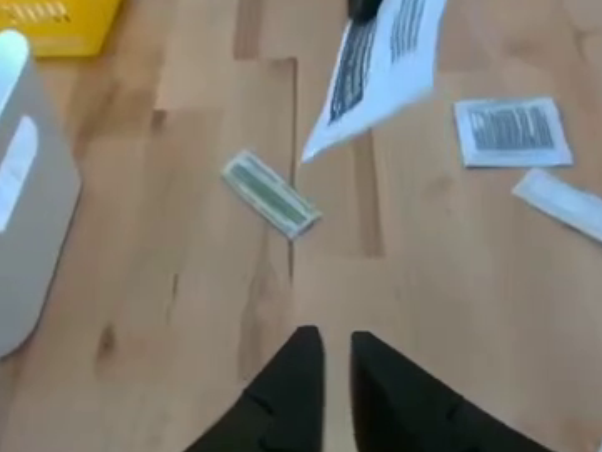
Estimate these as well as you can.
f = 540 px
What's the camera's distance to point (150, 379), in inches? 9.0 inches
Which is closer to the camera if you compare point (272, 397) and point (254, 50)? point (272, 397)
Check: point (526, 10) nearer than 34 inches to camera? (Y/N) Y
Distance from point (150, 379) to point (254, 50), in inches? 8.9 inches
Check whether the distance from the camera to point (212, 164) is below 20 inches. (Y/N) Y
